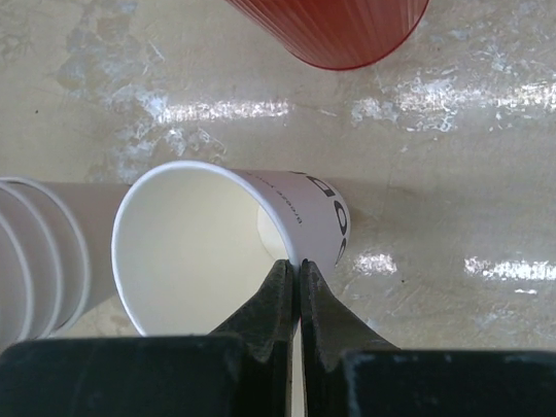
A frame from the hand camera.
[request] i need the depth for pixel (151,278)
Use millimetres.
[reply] 185 mm
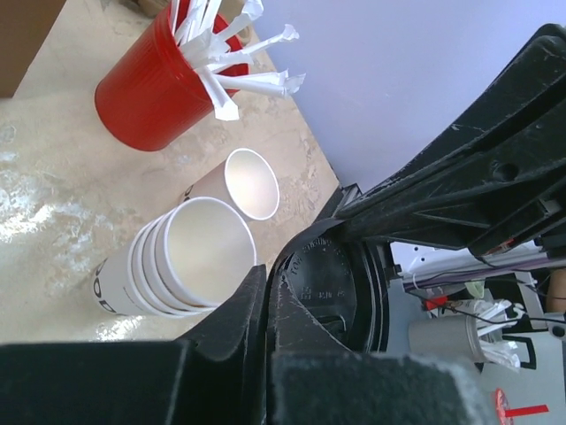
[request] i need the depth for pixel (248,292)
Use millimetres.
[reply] 108 mm
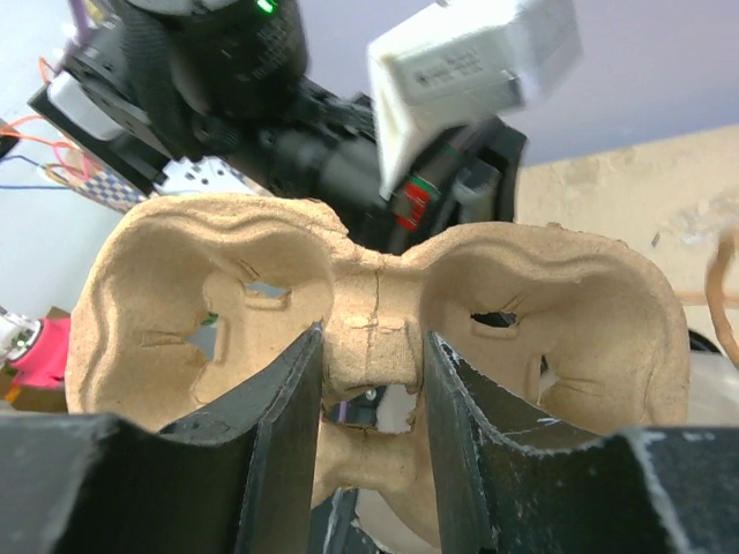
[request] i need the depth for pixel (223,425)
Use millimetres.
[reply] 72 mm
